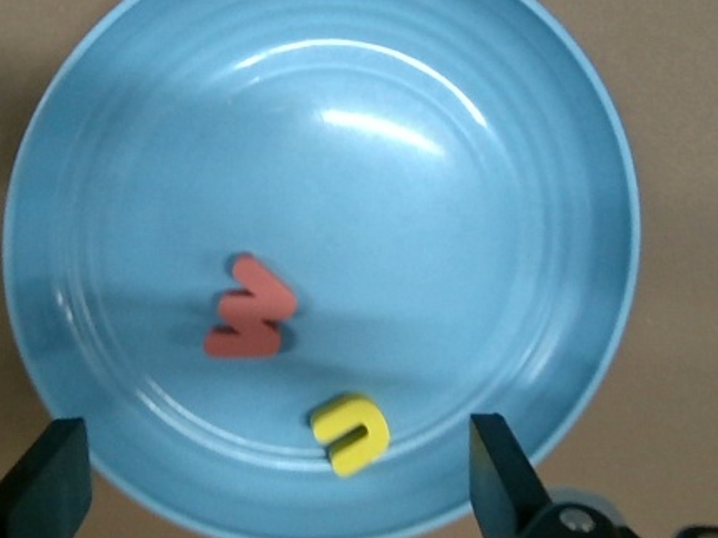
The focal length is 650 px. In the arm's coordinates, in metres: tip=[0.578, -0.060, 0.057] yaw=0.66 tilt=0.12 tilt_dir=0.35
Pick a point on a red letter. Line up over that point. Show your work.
Red letter: at (252, 309)
Spot straight below the gripper: (271, 347)
Error right in the image ≈ -0.006 m
Error up in the image ≈ 0.014 m
Image right, in the arm's axes = (cos(yaw), sin(yaw)) = (cos(0.66), sin(0.66)) = (0.790, 0.613)
Image up, in the arm's axes = (-sin(yaw), cos(yaw)) = (-0.613, 0.790)
Move = error right × image right + error up × image up = -0.006 × (0.790, 0.613) + 0.014 × (-0.613, 0.790) = (-0.013, 0.007) m
Target = tip + move = (0.578, -0.060) + (-0.013, 0.007) = (0.565, -0.053) m
Length of the move = √((-0.013)² + 0.007²) = 0.015 m
Lined up to begin with (within 0.02 m)? 0.015 < 0.02, so yes
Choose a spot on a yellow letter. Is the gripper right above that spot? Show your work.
Yellow letter: at (349, 433)
Spot straight below the gripper: (271, 347)
Error right in the image ≈ 0.026 m
Error up in the image ≈ -0.034 m
Image right, in the arm's axes = (cos(yaw), sin(yaw)) = (cos(0.66), sin(0.66)) = (0.790, 0.613)
Image up, in the arm's axes = (-sin(yaw), cos(yaw)) = (-0.613, 0.790)
Move = error right × image right + error up × image up = 0.026 × (0.790, 0.613) + (-0.034) × (-0.613, 0.790) = (0.041, -0.011) m
Target = tip + move = (0.578, -0.060) + (0.041, -0.011) = (0.619, -0.071) m
Length of the move = √(0.041² + (-0.011)²) = 0.042 m
Lined up (within 0.02 m)? 0.042 ≥ 0.02, so no
